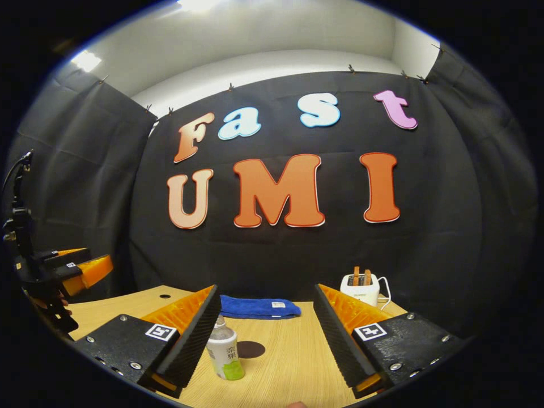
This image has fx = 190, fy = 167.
What's the distance to the spot at pixel column 321, row 220 from the camera position? No need to be exact. Use a full sentence.
Answer:
The camera sees the spot at pixel column 321, row 220 at a depth of 59 centimeters.
How far is the spot at pixel column 271, row 204 from me, looking through this camera? No need to be exact. Use a full sentence.
Answer:
The spot at pixel column 271, row 204 sits 65 centimeters from the camera.
In the actual world, the spot at pixel column 270, row 233 is how far from the spot at pixel column 321, row 220? No need to be exact. Use a full sentence.
Answer:
In the real scene, the spot at pixel column 270, row 233 and the spot at pixel column 321, row 220 are separated by 19 centimeters, point to point.
Who is nearer to the camera, the spot at pixel column 131, row 120 or the spot at pixel column 147, row 90? Use a full sentence.
Answer:
The nearer to the camera, of the spot at pixel column 131, row 120 and the spot at pixel column 147, row 90, is the spot at pixel column 131, row 120.
How far is the spot at pixel column 378, row 127 from where the picture was taken? No need to be exact. Use a full sentence.
Answer:
From where the picture was taken, the spot at pixel column 378, row 127 is about 60 centimeters away.
